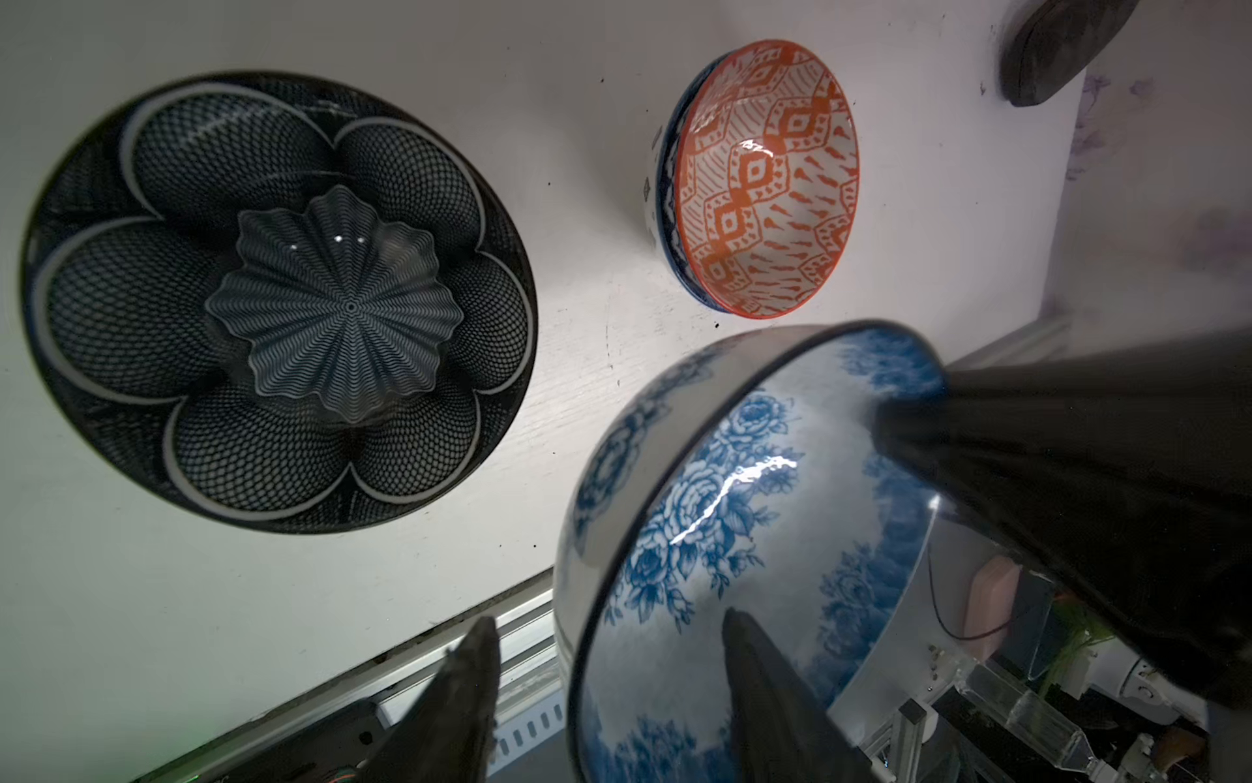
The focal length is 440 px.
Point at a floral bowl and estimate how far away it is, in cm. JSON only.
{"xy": [280, 286], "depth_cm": 14.7}
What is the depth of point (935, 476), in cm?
11.4
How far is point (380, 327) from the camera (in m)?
0.16
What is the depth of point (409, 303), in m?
0.17
